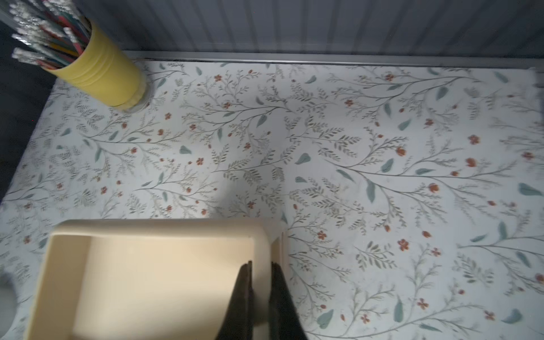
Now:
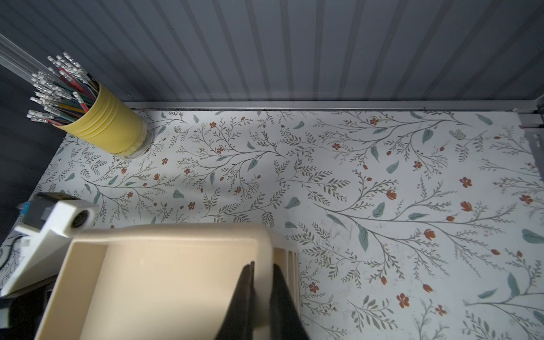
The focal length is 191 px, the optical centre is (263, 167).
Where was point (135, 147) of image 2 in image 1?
[135, 100]
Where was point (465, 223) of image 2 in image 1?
[468, 177]
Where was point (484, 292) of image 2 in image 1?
[476, 237]
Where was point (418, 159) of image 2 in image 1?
[430, 117]
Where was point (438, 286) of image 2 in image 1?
[436, 233]
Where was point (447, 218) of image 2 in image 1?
[451, 173]
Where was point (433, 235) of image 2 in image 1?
[436, 189]
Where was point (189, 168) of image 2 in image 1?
[195, 124]
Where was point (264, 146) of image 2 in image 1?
[273, 101]
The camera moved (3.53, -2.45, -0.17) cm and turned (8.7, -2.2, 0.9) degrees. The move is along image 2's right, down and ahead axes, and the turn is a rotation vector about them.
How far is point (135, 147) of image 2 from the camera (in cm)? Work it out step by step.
Same point in image 1: (135, 100)
Lens distortion: small
With the camera's turn undone = (135, 100) rotated by (-8.7, 2.2, -0.9) degrees = (149, 134)
Disparity in x = 149 − 135 = 14 px
Pixels from centre = 149 − 263 = -114 px
Depth = (focal length × move right − pixels from centre × move ahead) ÷ disparity = (191 × 3.53 − (-114) × (-0.17)) ÷ 14 = (674.23 − 19.38) ÷ 14 = 654.85 ÷ 14 = 46.8 cm
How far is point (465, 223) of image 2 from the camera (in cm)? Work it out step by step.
Same point in image 1: (468, 177)
Lens distortion: small
With the camera's turn undone = (468, 177) rotated by (-8.7, 2.2, -0.9) degrees = (489, 204)
Disparity in x = 489 − 465 = 24 px
Pixels from centre = 489 − 263 = 226 px
Depth = (focal length × move right − pixels from centre × move ahead) ÷ disparity = (191 × 3.53 − 226 × (-0.17)) ÷ 24 = (674.23 − (-38.42)) ÷ 24 = 712.65 ÷ 24 = 29.7 cm
